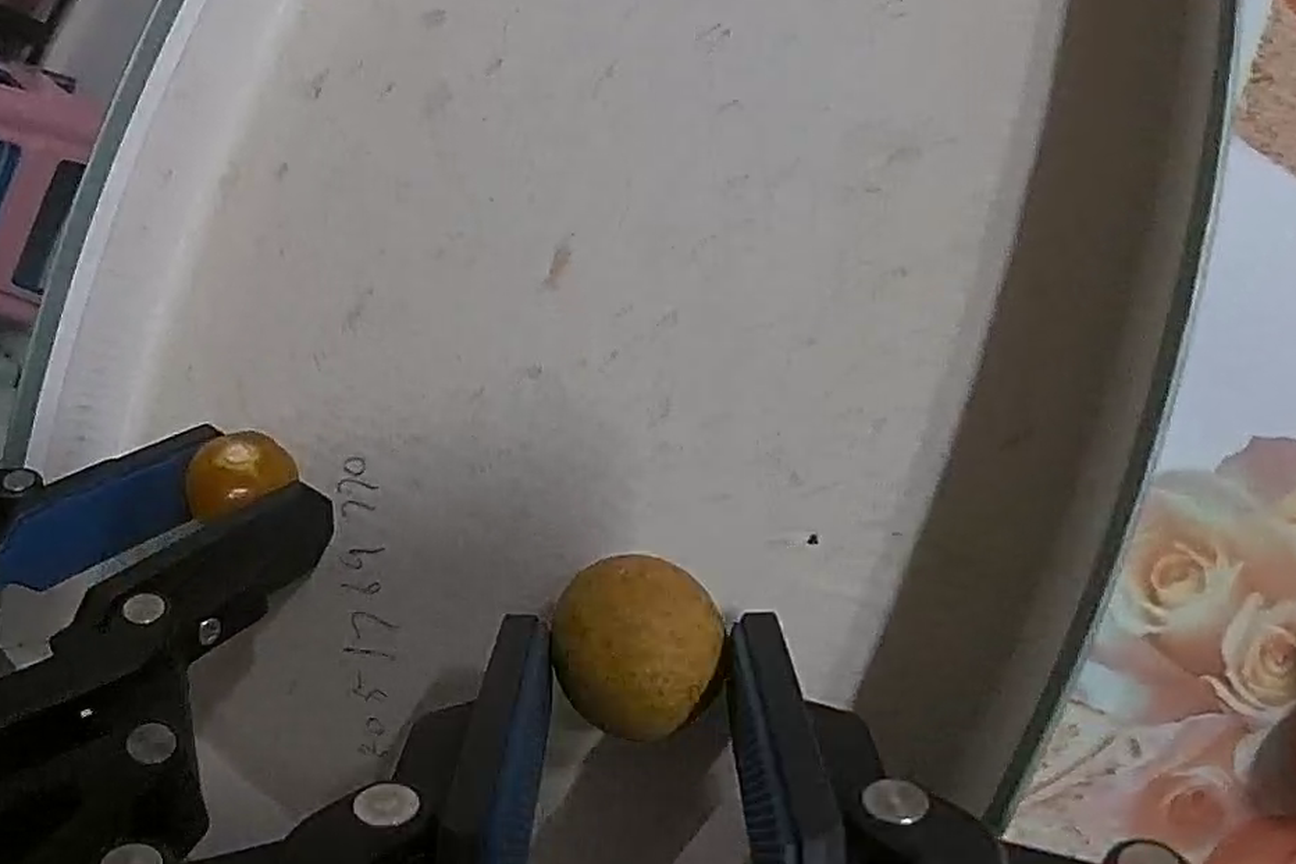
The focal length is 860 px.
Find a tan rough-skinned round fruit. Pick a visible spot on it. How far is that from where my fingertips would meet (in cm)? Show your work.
Where the fingertips would meet: pixel (642, 667), depth ≈ 12.9 cm
Tan rough-skinned round fruit: pixel (634, 643), depth ≈ 11.1 cm
Forward = object depth - fingertip depth = 11.1 - 12.9 = -1.8 cm
Right of the fingertips ≈ -0.1 cm
Down from the fingertips ≈ -0.9 cm
Distance = √(forward² + right² + down²) = √((-1.8)² + (-0.1)² + (-0.9)²) = 2.0 cm
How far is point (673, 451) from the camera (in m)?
0.136
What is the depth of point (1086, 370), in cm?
11.5
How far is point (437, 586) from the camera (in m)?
0.149
